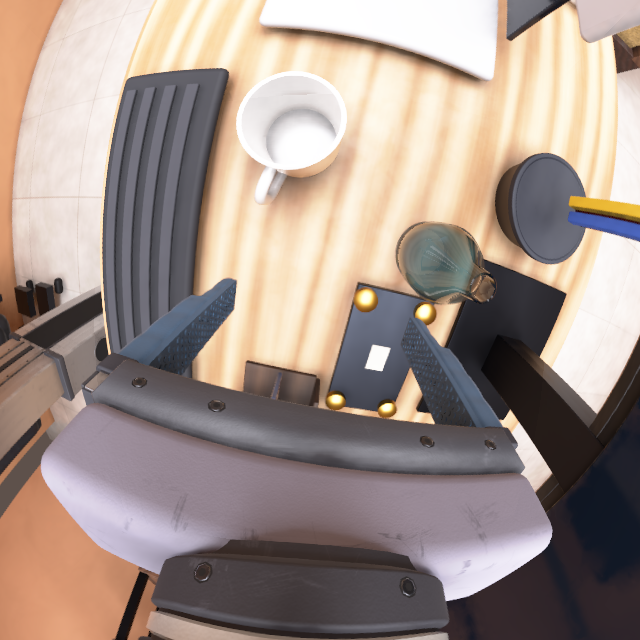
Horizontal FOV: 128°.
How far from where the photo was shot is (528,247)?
0.846 ft

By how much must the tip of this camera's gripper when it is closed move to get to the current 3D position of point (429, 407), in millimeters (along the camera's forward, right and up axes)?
(-64, 59, -53)

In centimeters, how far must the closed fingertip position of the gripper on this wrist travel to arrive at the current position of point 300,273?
14.1

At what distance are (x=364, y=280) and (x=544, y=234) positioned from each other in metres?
0.230

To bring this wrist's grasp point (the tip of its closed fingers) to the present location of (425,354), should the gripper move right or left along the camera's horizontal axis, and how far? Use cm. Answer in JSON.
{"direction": "right", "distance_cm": 6.3}

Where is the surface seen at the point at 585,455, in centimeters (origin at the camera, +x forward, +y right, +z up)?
(15.5, 23.4, -12.0)

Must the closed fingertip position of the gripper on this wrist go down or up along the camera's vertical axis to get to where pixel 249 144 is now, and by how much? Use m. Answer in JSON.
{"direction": "up", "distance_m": 0.143}

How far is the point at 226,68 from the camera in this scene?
237 millimetres

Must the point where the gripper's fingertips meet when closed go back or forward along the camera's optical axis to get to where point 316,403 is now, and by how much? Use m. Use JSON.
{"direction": "forward", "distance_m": 0.128}

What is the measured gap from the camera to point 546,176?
225mm

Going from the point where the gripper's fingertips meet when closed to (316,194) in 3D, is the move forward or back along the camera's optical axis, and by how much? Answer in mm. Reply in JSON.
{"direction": "forward", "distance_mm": 93}

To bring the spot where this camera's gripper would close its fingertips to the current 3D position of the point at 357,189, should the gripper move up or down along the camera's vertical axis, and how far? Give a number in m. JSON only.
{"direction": "up", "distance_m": 0.141}

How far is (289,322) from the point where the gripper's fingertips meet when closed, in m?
0.160

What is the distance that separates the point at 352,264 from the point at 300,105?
0.193 metres

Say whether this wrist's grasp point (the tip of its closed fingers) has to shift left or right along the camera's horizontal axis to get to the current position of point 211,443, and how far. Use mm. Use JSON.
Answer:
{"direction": "left", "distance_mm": 26}

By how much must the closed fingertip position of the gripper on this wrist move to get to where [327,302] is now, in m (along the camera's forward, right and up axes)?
(0.143, 0.008, 0.016)

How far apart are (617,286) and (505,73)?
1700 millimetres

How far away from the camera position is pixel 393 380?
379 millimetres

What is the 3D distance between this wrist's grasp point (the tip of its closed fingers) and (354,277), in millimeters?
143

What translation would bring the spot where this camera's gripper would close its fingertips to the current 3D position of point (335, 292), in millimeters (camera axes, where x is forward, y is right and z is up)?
(138, 17, 28)
